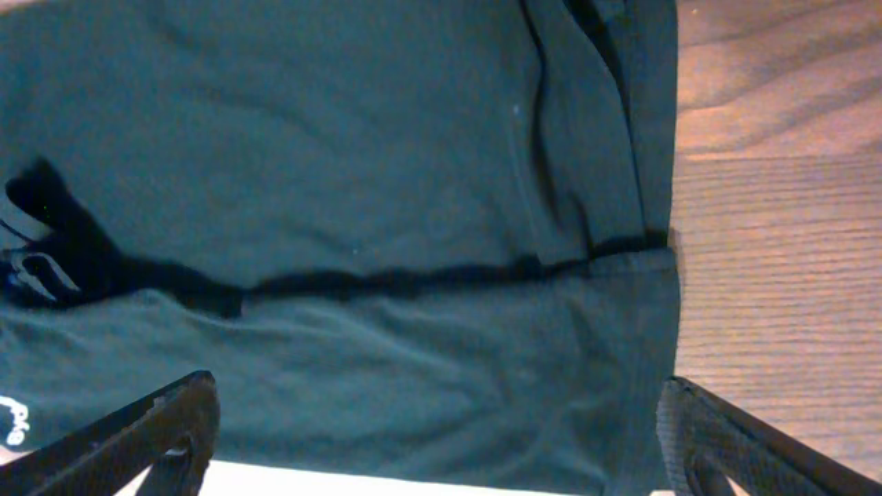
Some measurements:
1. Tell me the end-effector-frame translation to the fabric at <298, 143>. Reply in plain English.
Should be 7.3 cm to the left, 2.3 cm up and 16.0 cm forward.
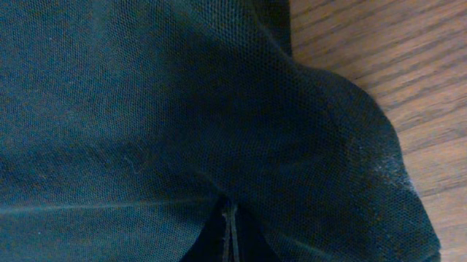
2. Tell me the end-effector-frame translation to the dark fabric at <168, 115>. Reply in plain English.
Should be 2.4 cm to the left, 3.9 cm up and 1.2 cm forward.
